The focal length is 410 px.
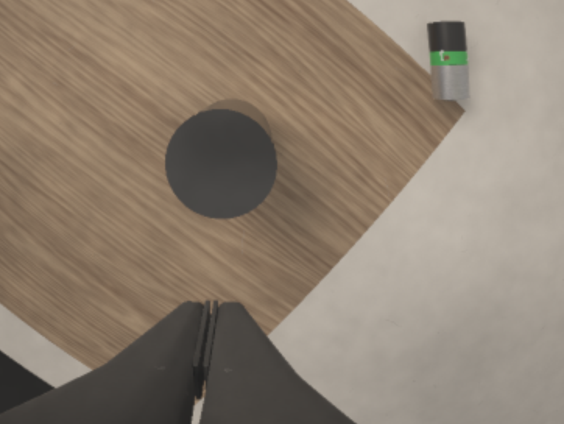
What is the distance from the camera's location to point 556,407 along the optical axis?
38.4 centimetres

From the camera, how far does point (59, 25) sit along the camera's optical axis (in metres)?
0.23

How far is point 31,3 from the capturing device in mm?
218

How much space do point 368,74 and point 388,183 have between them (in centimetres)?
7.6

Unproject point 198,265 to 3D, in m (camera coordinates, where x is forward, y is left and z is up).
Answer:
(0.289, 0.060, -0.039)

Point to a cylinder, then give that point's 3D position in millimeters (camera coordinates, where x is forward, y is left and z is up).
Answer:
[222, 159], at (183, 27, 24)

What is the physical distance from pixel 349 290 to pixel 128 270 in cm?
16.8

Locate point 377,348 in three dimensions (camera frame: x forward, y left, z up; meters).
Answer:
(0.324, -0.082, -0.115)

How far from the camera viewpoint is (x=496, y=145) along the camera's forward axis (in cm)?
27.2

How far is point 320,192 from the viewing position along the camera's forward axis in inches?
10.85

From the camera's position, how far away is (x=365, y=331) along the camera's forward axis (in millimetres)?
317

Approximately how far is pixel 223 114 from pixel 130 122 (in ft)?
0.35

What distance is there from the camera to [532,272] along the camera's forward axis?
1.022ft

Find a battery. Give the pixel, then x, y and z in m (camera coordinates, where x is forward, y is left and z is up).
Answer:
(449, 60), at (0.226, -0.106, 0.093)

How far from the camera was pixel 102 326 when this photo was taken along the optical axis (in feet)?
1.00
